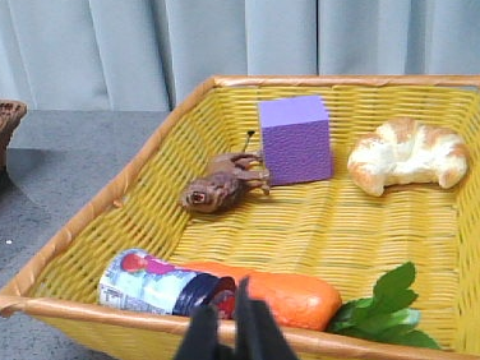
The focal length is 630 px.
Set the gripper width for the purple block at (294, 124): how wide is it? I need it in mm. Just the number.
59
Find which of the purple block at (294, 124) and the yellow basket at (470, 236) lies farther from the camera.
purple block
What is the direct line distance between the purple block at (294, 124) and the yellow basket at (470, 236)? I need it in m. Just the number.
0.172
